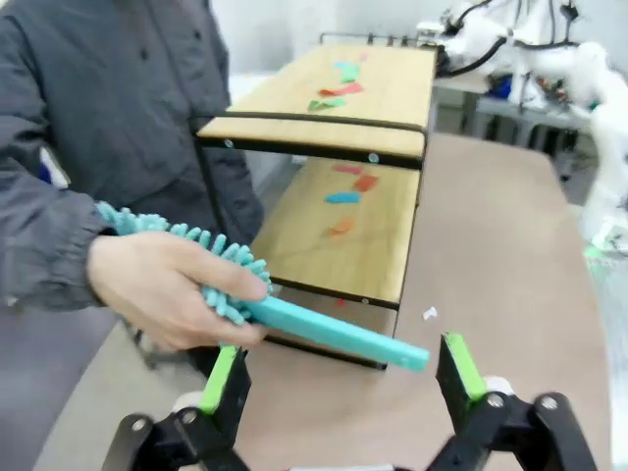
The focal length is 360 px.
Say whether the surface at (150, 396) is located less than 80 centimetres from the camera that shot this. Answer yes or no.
no
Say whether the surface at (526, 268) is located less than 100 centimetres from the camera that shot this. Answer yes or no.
yes
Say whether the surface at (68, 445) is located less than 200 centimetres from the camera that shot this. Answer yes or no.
yes
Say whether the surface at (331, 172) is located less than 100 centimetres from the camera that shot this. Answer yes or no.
yes
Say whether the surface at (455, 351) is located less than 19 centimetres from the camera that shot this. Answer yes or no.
yes
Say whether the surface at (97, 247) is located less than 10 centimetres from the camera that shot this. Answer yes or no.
no
